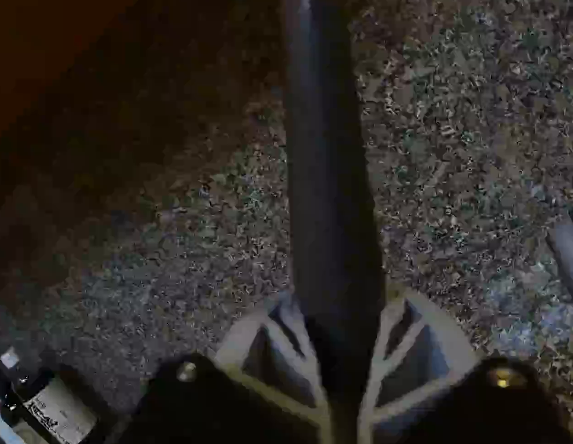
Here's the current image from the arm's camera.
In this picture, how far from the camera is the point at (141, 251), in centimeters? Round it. about 62 cm
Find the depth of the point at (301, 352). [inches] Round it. about 4 in
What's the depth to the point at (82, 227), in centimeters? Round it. about 63 cm
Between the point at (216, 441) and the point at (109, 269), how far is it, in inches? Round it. about 25 in
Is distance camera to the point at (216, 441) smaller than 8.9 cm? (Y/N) Y
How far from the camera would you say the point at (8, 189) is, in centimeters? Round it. about 64 cm
